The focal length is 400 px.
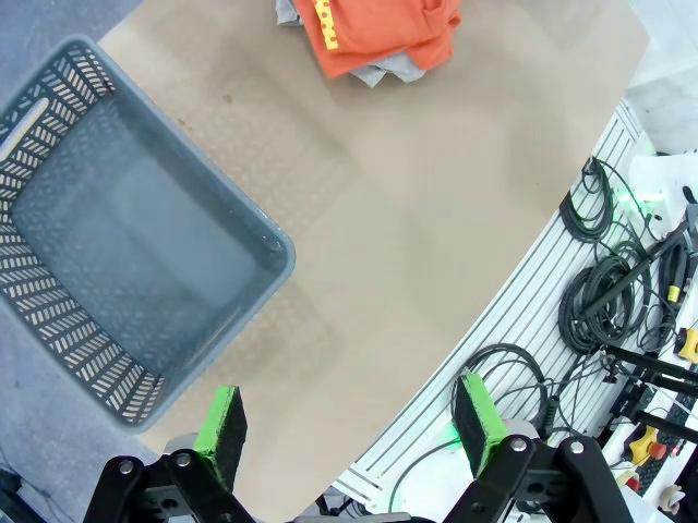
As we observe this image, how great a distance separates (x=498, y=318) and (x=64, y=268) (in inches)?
26.39

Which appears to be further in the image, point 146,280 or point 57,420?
point 57,420

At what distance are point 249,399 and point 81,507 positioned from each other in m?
1.491

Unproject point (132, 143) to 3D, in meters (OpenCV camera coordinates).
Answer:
(-0.240, -0.133, 0.381)

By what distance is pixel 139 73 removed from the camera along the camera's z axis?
37.9 centimetres

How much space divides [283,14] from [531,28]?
0.390m

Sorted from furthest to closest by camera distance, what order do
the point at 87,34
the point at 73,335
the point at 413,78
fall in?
the point at 87,34, the point at 413,78, the point at 73,335

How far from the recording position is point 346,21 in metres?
0.353

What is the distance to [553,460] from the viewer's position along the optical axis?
8.6cm

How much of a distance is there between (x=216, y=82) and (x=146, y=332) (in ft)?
0.963

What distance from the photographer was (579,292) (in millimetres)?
699

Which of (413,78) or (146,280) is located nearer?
(146,280)

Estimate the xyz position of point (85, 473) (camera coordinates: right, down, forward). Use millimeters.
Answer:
(-1031, 832, 1147)

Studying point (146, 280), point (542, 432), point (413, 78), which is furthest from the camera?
point (542, 432)

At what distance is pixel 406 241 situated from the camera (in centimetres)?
46.4

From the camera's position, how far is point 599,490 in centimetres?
6.9

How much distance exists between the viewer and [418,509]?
61.9 centimetres

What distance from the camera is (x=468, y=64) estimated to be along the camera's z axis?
47.5 centimetres

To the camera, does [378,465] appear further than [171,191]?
Yes

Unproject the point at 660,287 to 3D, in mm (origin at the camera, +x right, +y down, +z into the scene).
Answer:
(814, 65, 797)

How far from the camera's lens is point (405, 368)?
472mm

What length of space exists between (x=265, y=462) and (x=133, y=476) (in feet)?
1.332

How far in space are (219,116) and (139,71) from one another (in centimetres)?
12.0
